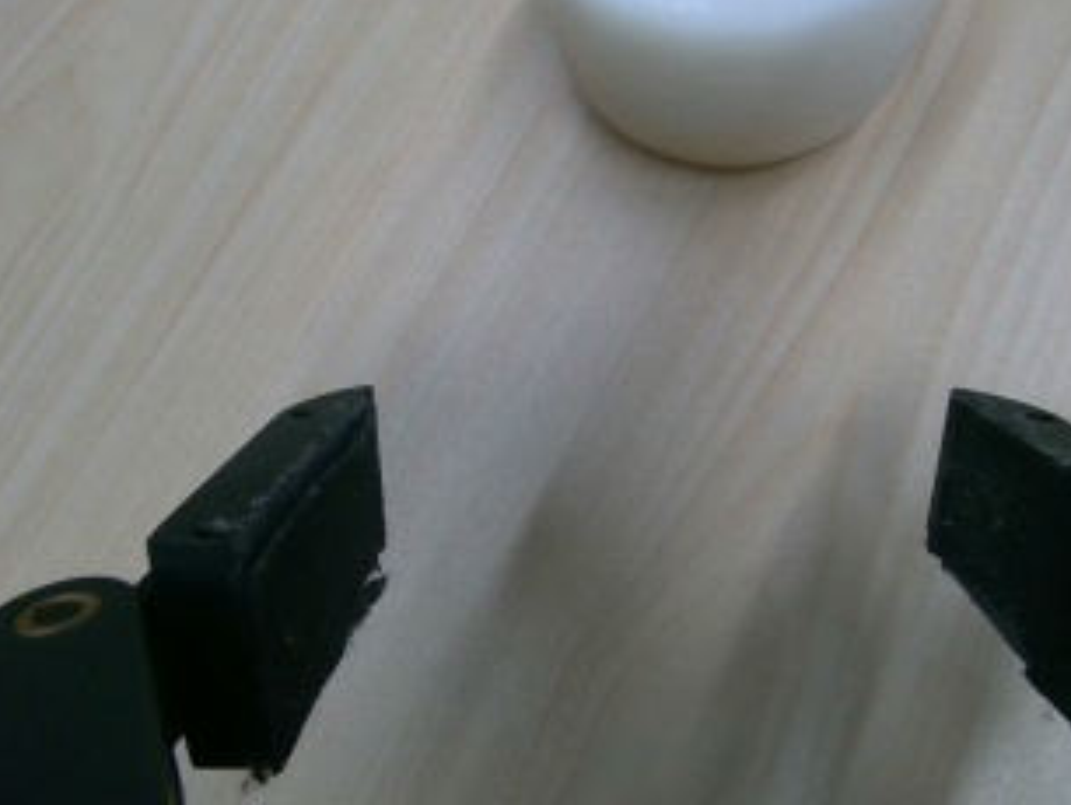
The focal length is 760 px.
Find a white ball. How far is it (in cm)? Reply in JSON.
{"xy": [736, 61], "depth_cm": 10.8}
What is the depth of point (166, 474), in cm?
14.6
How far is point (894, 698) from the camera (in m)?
0.115
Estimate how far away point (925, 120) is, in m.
0.136
